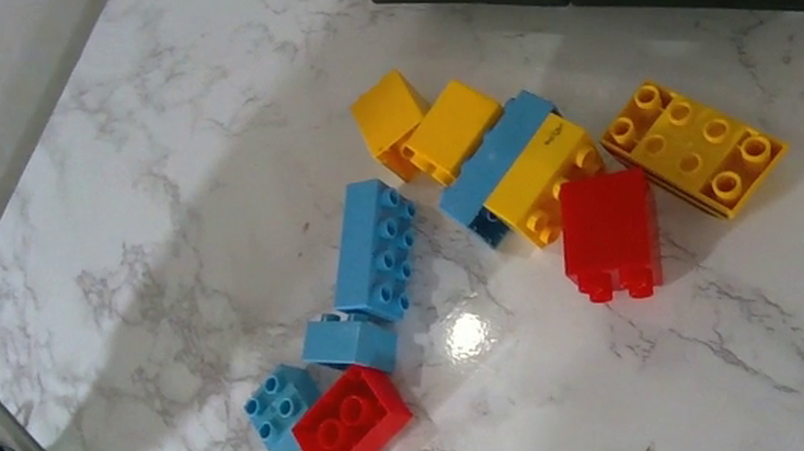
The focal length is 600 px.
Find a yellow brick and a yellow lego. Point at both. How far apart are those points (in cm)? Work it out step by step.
Yellow brick: pixel (561, 154), depth: about 24.0 cm
Yellow lego: pixel (702, 154), depth: about 22.4 cm
Offset across the image: about 5.0 cm
Depth offset = 24.0 - 22.4 = 1.6 cm
Distance = sqrt(offset across the image^2 + depth offset^2) = sqrt(5.0^2 + 1.6^2) = 5.2 cm
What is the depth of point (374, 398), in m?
0.27
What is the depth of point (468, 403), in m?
0.27
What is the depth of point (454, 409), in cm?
26.7
